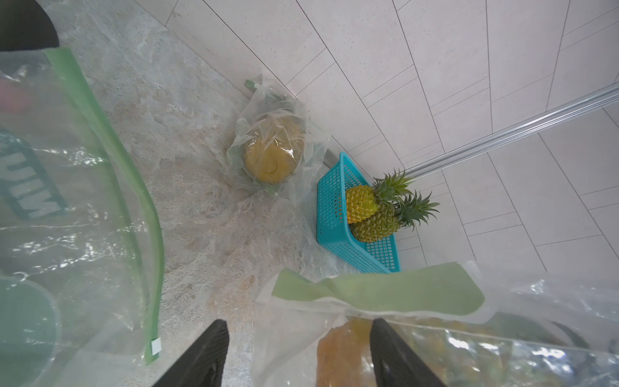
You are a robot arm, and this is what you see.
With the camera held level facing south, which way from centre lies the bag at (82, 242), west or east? east
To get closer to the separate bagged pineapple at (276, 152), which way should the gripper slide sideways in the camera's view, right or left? left
